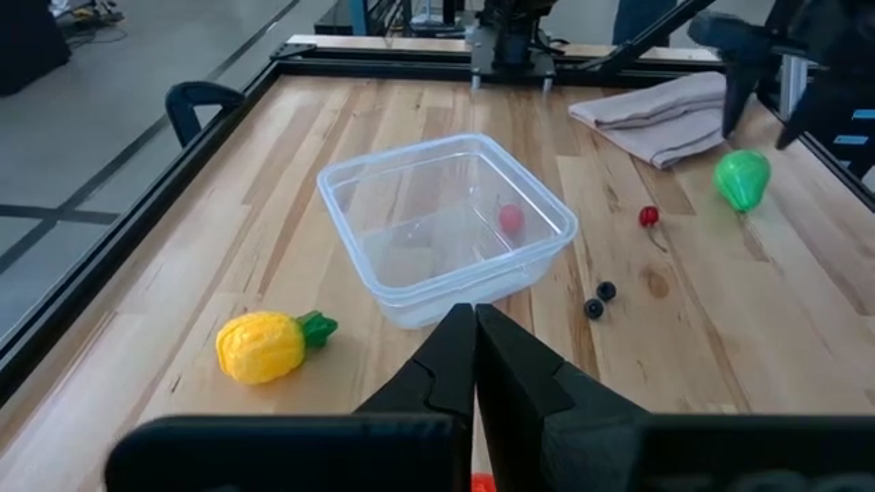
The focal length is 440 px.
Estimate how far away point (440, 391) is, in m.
0.064
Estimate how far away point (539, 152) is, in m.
0.532
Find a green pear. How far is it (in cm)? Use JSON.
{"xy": [743, 172], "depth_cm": 43.8}
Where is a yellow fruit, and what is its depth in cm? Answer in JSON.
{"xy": [265, 339], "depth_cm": 29.0}
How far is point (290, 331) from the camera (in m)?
0.301
